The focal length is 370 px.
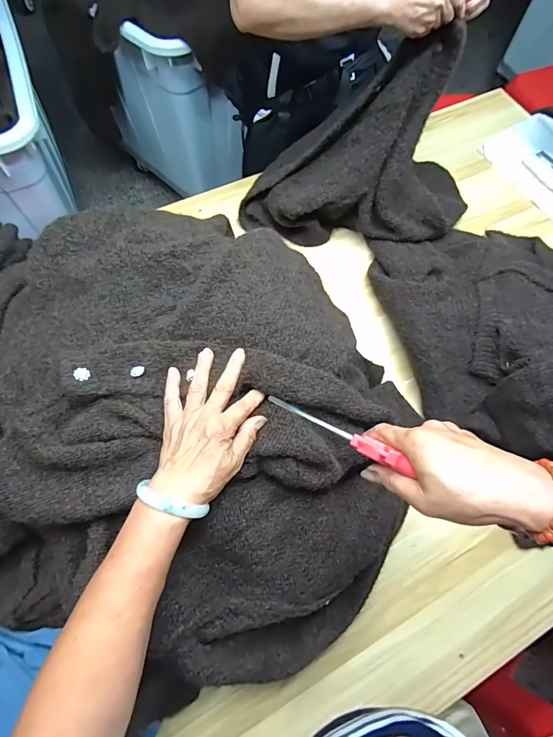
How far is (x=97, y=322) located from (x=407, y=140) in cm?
60.3

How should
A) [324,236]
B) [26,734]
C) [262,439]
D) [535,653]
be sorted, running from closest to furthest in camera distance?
[26,734] < [262,439] < [324,236] < [535,653]

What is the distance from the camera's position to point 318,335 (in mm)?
446

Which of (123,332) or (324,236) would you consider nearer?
(123,332)

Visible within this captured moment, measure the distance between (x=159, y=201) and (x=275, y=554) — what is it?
171.8 centimetres

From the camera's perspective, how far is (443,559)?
578 mm

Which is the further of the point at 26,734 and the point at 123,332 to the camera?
the point at 123,332

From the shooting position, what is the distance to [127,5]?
0.95m

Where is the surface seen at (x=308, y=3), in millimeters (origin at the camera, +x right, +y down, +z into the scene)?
(43, -505, 516)

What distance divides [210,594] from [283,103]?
85.8cm

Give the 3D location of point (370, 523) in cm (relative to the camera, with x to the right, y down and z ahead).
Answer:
(12.1, 19.9, 47.3)

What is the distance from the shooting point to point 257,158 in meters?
0.90

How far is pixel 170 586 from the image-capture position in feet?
1.25

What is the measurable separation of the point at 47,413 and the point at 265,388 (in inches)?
9.47

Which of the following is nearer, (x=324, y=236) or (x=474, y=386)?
(x=474, y=386)

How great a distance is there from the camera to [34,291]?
47.5cm

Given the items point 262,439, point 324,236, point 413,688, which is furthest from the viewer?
point 324,236

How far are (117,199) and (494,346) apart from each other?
5.629 ft

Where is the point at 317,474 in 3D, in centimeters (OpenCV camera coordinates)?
(4.6, 11.9, 41.6)

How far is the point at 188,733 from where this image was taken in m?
0.48

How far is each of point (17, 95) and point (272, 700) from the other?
1.29 meters

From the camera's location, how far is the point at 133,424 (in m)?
0.39

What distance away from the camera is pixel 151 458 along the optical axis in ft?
1.30
